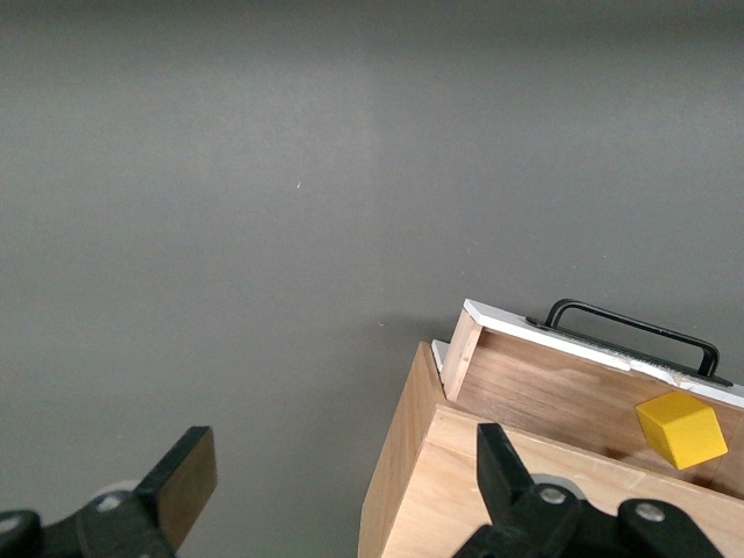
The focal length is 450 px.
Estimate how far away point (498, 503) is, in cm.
12.3
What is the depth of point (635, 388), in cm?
45.3
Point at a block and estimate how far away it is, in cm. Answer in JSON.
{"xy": [682, 429], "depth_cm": 40.8}
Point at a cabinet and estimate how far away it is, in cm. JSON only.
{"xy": [448, 494], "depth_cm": 39.5}
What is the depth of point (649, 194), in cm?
55.2
